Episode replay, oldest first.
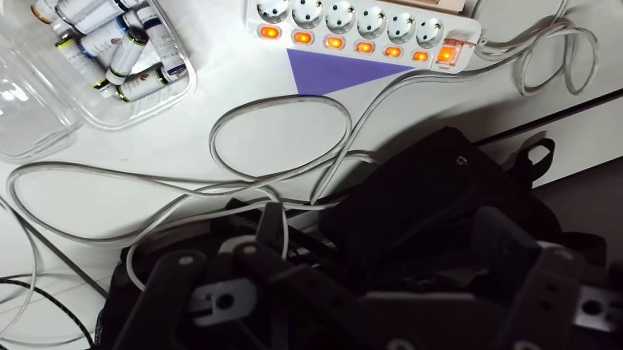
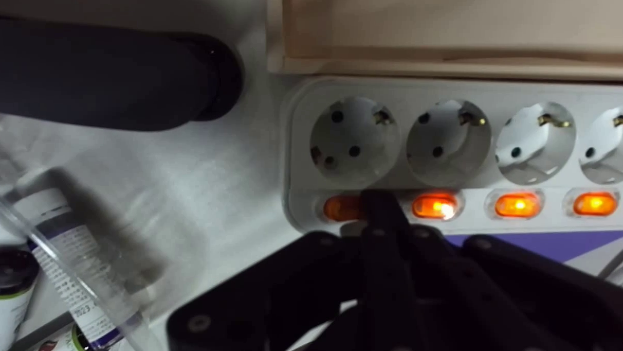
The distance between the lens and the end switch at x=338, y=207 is 0.168 m.
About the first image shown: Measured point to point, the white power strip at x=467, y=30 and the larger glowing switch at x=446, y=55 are 0.039 m apart.
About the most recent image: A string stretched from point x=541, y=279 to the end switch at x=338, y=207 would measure 0.083 m.
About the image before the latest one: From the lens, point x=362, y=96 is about 0.553 m away.
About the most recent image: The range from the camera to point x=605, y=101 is 0.168 m.
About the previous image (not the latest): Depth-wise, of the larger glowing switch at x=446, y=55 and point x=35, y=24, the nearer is point x=35, y=24.
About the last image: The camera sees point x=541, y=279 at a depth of 0.104 m.
